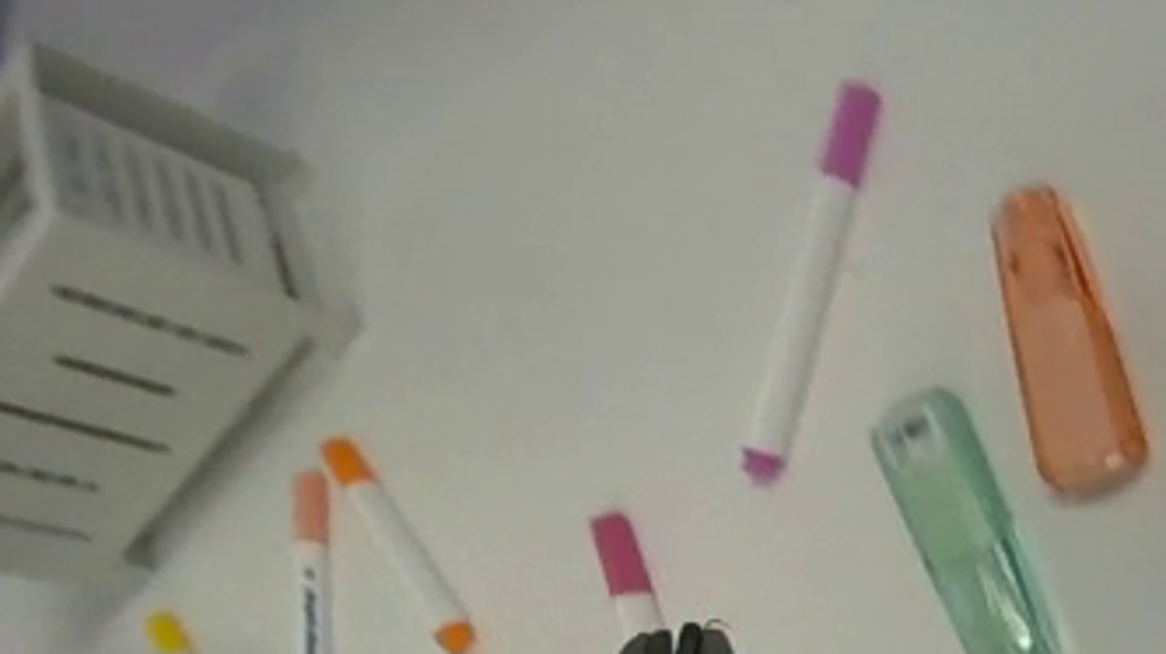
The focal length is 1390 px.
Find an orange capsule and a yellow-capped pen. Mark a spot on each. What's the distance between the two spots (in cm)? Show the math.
Orange capsule: at (1090, 449), depth ~ 33.2 cm
Yellow-capped pen: at (173, 641), depth ~ 59.7 cm
Gap across the image ~ 33.6 cm
Depth gap = 59.7 - 33.2 = 26.5 cm
Total distance = sqrt(gap across the image**2 + depth gap**2) = sqrt(33.6**2 + 26.5**2) = 42.8 cm
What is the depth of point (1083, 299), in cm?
34.5
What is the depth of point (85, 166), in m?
0.503
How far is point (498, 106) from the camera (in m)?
0.539
